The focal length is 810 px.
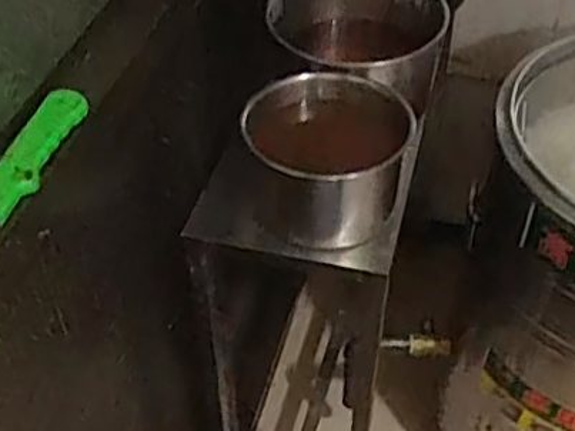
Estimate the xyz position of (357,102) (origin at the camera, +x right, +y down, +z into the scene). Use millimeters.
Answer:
(86, -140, 1006)

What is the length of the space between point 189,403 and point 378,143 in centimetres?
71.0

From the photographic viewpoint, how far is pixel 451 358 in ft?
4.944

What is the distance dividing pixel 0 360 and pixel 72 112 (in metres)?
0.838

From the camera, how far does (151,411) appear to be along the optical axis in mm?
1498

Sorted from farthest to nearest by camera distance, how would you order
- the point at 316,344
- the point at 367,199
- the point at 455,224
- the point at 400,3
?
the point at 455,224, the point at 316,344, the point at 400,3, the point at 367,199

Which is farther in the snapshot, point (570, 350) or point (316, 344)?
point (316, 344)

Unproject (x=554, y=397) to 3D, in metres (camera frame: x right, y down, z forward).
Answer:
(0.390, 0.266, 1.205)

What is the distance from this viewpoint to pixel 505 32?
146.5 centimetres

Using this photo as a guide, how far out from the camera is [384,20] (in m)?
1.248

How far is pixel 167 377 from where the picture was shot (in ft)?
4.800

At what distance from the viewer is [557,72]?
4.029 ft

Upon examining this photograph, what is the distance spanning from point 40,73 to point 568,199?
662mm

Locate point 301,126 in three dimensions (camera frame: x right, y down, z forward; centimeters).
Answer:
(1.8, -11.5, 104.9)

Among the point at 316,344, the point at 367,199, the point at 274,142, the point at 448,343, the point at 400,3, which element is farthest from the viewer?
the point at 316,344

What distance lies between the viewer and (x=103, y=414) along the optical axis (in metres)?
1.476

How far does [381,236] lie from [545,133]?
18.15 inches

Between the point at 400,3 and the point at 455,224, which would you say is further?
the point at 455,224

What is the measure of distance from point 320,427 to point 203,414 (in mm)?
305

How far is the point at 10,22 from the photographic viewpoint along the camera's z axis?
0.692 meters

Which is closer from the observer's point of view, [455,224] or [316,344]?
[316,344]

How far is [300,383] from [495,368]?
1.830ft

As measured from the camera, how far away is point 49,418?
4.786 ft
